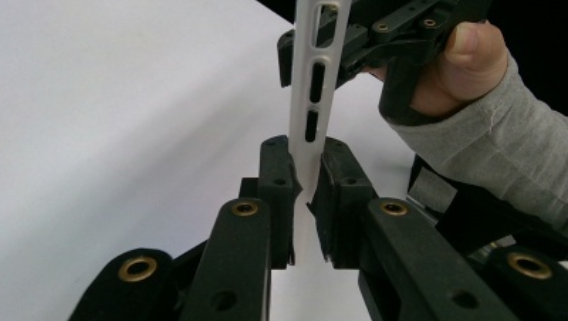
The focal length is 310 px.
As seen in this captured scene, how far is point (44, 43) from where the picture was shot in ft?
0.930

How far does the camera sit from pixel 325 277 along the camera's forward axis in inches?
9.94

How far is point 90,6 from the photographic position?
1.111 feet

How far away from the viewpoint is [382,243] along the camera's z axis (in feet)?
0.219

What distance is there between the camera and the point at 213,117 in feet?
1.026

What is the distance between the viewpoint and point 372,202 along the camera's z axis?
7.8 centimetres

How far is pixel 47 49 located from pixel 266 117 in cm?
21.5

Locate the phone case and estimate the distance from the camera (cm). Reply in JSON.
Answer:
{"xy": [308, 100], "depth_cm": 9.1}

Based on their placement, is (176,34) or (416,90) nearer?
(416,90)

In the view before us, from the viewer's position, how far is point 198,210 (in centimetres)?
24.3

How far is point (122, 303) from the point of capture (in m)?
0.050

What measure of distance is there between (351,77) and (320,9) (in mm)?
80

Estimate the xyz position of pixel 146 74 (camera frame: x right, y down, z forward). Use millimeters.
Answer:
(-139, -87, 312)

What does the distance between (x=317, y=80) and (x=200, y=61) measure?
306 mm

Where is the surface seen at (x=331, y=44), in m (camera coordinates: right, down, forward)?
(0.013, -0.030, 0.081)

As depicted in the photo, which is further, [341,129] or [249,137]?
[341,129]

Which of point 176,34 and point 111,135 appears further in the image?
point 176,34

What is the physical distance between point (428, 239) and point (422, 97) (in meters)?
0.204
